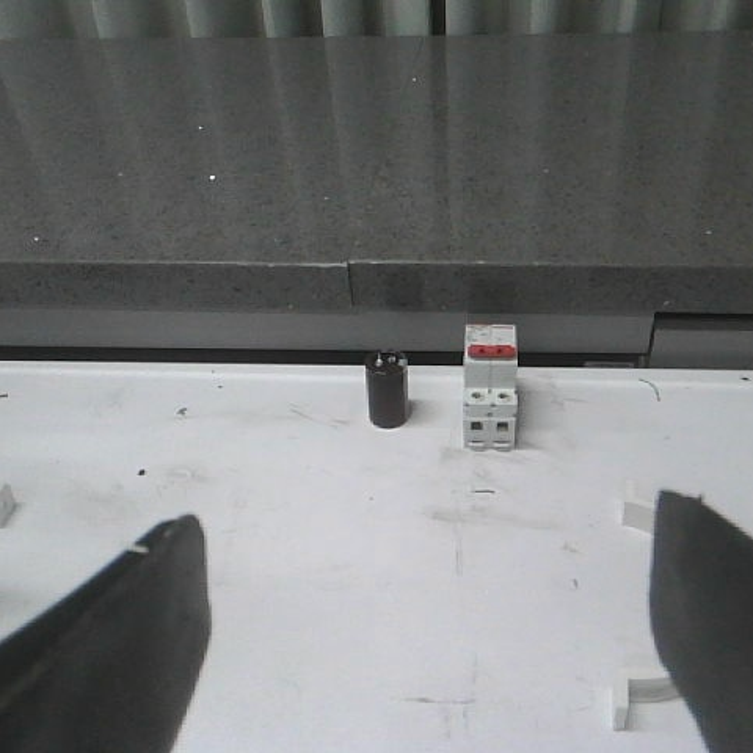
Hey, can you tell whether the black cylinder is left or right of the gripper in this picture? Format: JSON
Answer: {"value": "left"}
Should a helper move the breaker left or right, as seen here, to put it in line with the gripper? Format: JSON
Answer: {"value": "left"}
Determine whether a 20 centimetres forward translation of the gripper leaves the fingertips short of the point level with the black cylinder. Format: JSON
Answer: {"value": true}
